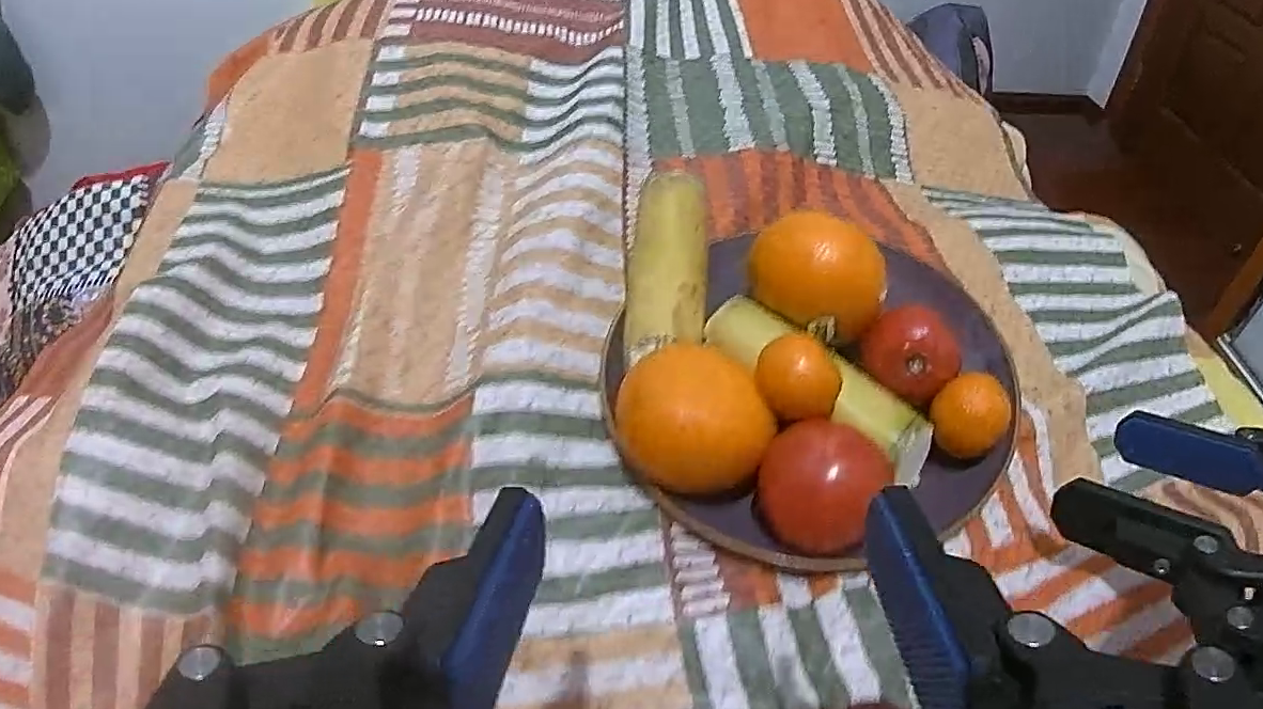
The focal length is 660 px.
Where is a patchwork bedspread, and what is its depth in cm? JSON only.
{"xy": [359, 305], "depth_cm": 30.0}
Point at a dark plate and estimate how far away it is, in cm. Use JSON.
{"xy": [952, 489], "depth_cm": 26.0}
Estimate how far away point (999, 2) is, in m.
1.537
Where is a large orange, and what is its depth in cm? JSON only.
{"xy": [697, 426], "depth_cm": 23.6}
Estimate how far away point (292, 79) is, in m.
0.386
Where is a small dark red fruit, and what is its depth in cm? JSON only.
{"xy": [910, 349], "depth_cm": 27.3}
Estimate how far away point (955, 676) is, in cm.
7.3
